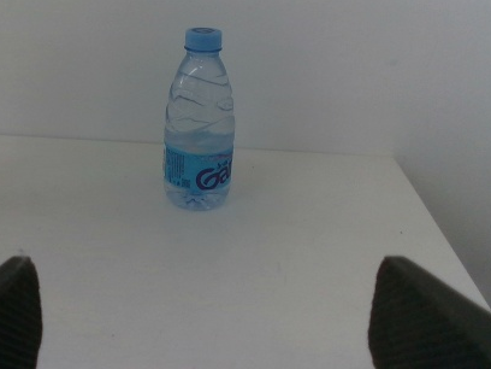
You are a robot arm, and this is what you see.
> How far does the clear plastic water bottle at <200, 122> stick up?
It stands 159 millimeters high.
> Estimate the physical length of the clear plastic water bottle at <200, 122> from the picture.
I'd guess 165 millimeters.
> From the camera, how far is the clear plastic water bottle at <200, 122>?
Close to 481 millimeters.
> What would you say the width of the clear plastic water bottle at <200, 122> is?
About 63 millimeters.
